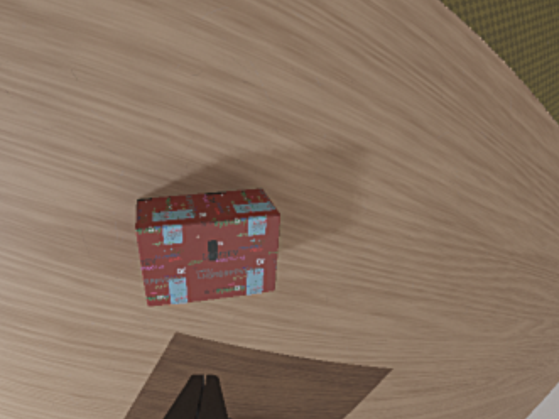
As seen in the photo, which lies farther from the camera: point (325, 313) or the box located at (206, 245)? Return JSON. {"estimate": "point (325, 313)"}
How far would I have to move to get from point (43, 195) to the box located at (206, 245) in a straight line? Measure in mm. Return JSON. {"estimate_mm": 121}
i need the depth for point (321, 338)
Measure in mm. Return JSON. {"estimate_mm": 374}
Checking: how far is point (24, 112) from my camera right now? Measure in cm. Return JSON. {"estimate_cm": 19.2}
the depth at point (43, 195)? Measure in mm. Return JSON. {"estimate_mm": 220}
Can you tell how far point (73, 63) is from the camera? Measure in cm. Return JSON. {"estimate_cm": 19.1}
